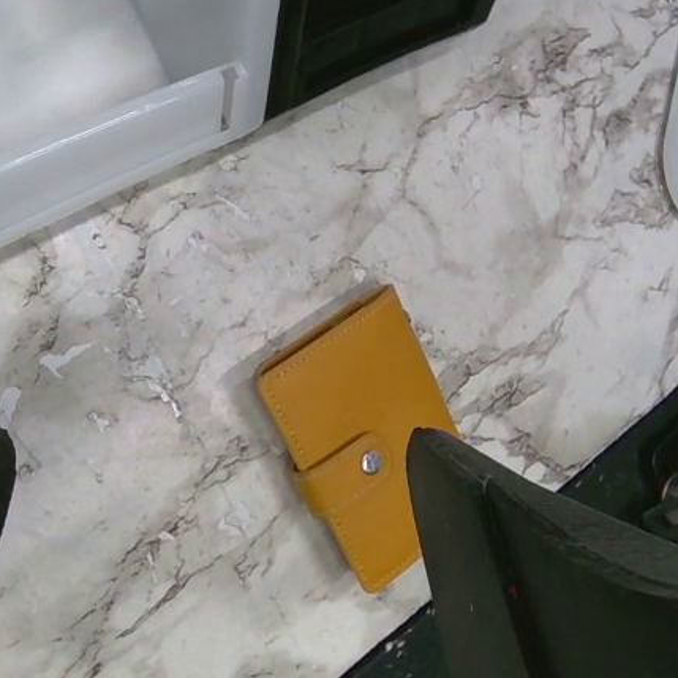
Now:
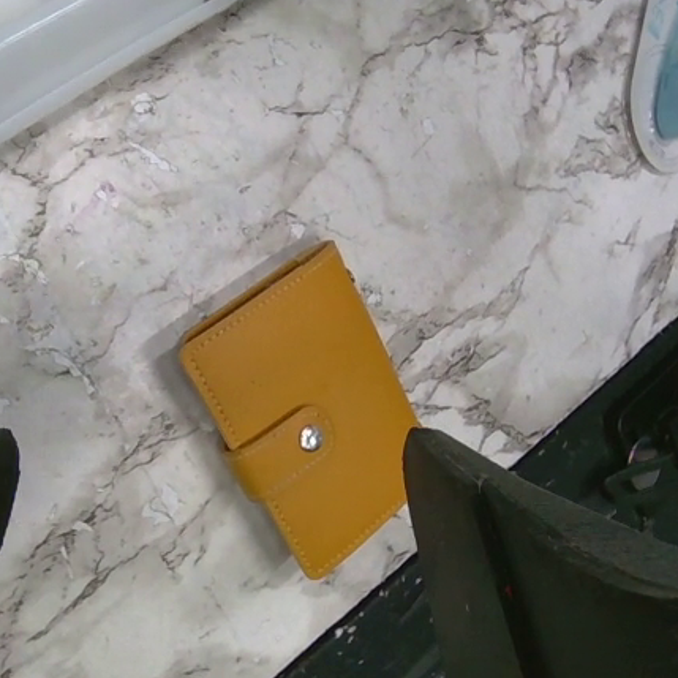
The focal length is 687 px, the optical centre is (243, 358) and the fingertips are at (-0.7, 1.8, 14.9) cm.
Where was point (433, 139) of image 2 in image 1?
[481, 193]
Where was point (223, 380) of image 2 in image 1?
[294, 407]
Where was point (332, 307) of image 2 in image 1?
[390, 344]
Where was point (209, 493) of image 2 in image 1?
[277, 511]
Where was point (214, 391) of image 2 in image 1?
[287, 417]
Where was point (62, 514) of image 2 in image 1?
[150, 524]
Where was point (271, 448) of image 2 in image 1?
[335, 470]
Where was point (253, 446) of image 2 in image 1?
[320, 468]
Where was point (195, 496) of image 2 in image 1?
[265, 512]
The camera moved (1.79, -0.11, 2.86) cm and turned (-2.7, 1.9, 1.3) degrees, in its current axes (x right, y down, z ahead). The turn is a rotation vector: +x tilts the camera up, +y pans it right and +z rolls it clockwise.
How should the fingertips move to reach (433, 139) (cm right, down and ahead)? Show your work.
Same point in image 1: (481, 193)
Lens distortion: small
Corrected for the turn = (481, 193) rotated by (2.7, -1.9, -1.3) degrees = (454, 155)
Shift in x = 454 − 433 = 21 px
Pixels from centre = 454 − 243 = 211 px
Depth = (focal length × move right − pixels from centre × move ahead) ÷ shift = (687 × 1.79 − 211 × 2.86) ÷ 21 = (1229.73 − 603.46) ÷ 21 = 626.27 ÷ 21 = 29.8 cm
Right of the camera = (x − centre x) × depth ÷ focal length = (433 − 243) × 29.8 ÷ 687 = 8.2 cm
Down from the camera = (y − centre y) × depth ÷ focal length = (139 − 358) × 29.8 ÷ 687 = -9.5 cm
Offset = (right, down, depth) − fingertips = (8.2, -9.5, 29.8) − (-0.7, 1.8, 14.9) = (8.9, -11.3, 14.9) cm
Between the fingers? no
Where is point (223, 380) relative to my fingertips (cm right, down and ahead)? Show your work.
Same point in image 1: (294, 407)
Lens distortion: small
Corrected for the turn = (294, 407) rotated by (2.7, -1.9, -1.3) degrees = (272, 374)
Shift in x = 272 − 223 = 49 px
Pixels from centre = 272 − 243 = 29 px
Depth = (focal length × move right − pixels from centre × move ahead) ÷ shift = (687 × 1.79 − 29 × 2.86) ÷ 49 = (1229.73 − 82.94) ÷ 49 = 1146.79 ÷ 49 = 23.4 cm
Right of the camera = (x − centre x) × depth ÷ focal length = (223 − 243) × 23.4 ÷ 687 = -0.7 cm
Down from the camera = (y − centre y) × depth ÷ focal length = (380 − 358) × 23.4 ÷ 687 = 0.7 cm
Offset = (right, down, depth) − fingertips = (-0.7, 0.7, 23.4) − (-0.7, 1.8, 14.9) = (0.0, -1.1, 8.5) cm
Between the fingers? no
